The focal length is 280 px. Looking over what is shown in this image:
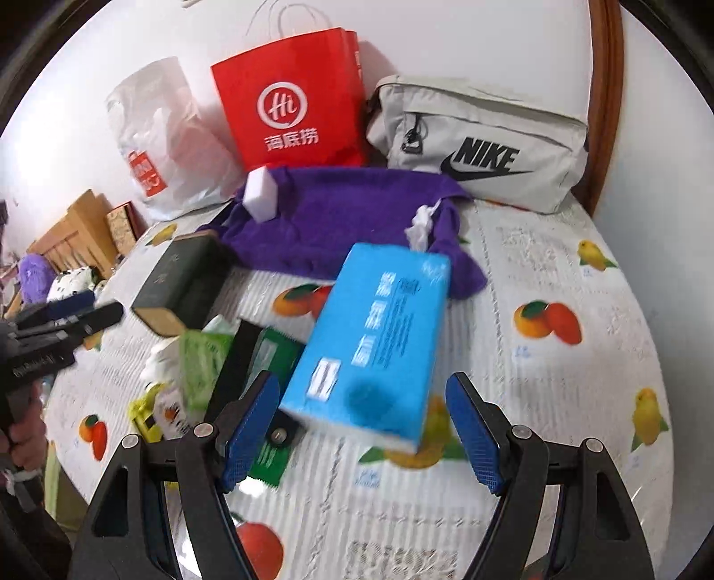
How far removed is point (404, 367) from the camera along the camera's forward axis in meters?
0.163

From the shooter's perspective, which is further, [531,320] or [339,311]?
[531,320]

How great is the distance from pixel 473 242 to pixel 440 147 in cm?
15.0

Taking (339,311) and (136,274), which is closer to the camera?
(339,311)

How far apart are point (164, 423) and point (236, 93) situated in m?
0.475

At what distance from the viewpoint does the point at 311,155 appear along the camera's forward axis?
16.33 inches

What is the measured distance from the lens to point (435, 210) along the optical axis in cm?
31.5

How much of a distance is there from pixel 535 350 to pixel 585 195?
51.4cm

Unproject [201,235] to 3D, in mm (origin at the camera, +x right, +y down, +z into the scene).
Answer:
(-197, -83, 285)

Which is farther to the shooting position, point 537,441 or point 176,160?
point 176,160

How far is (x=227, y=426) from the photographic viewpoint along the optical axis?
0.073 m

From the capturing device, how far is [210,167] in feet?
1.325

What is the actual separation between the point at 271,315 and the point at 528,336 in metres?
0.259

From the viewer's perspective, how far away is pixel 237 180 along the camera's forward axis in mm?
463

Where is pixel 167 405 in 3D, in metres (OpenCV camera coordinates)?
(-0.167, 0.087, 0.180)

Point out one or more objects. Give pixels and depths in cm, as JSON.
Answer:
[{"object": "blue tissue pack", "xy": [370, 344], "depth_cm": 17.5}, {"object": "dark green box", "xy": [183, 281], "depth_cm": 24.2}, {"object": "purple towel", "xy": [348, 219], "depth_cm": 36.5}, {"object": "grey Nike bag", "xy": [482, 143], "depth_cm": 30.9}, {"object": "white sponge block", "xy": [263, 194], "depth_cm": 34.9}]

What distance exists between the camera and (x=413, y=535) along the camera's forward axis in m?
0.138

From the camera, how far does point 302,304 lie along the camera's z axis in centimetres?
28.2
